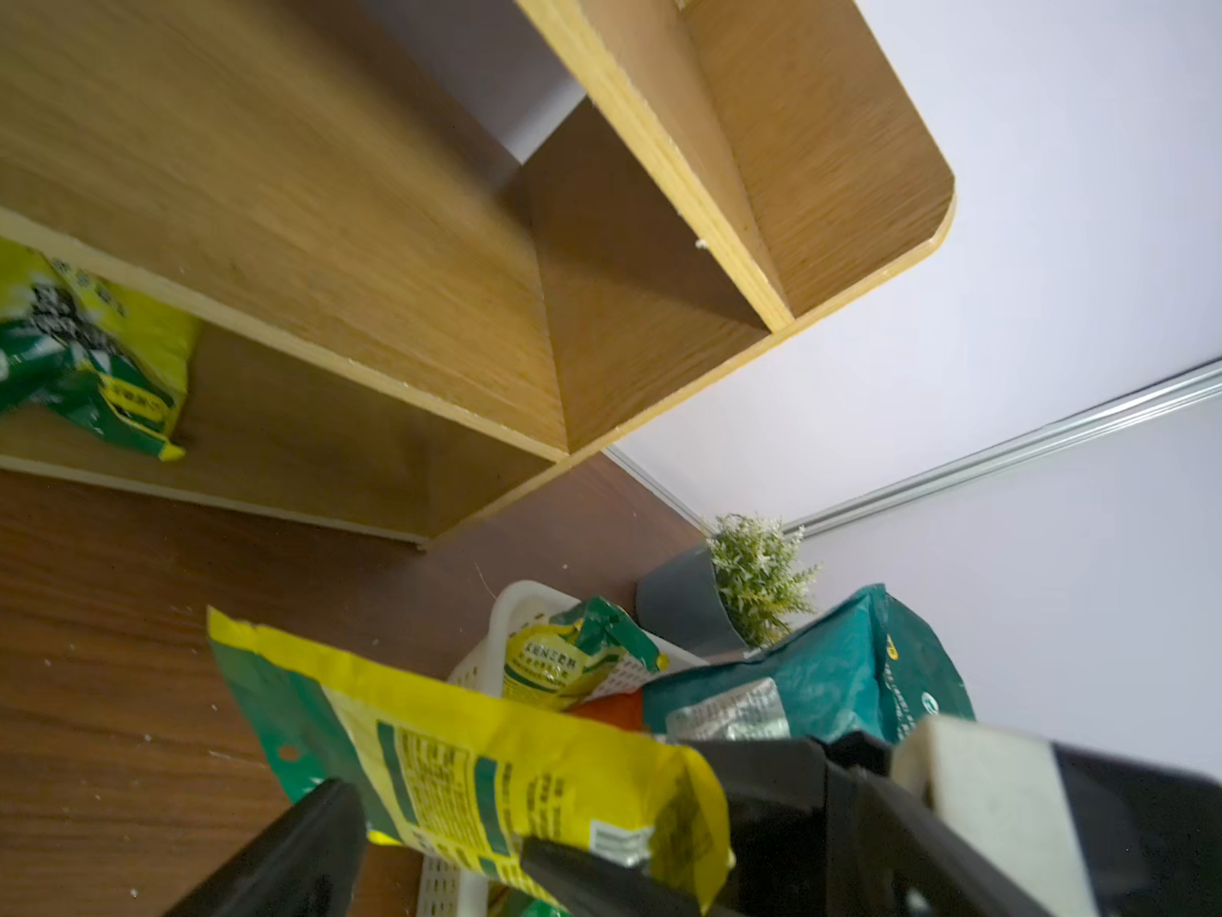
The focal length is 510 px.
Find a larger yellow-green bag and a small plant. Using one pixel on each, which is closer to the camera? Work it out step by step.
Larger yellow-green bag: at (471, 772), depth ~ 14.3 cm
Small plant: at (761, 584), depth ~ 55.8 cm
Compare the depths: 14.3 < 55.8
Answer: larger yellow-green bag
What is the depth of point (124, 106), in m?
0.18
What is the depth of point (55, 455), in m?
0.26
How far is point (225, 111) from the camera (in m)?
0.22
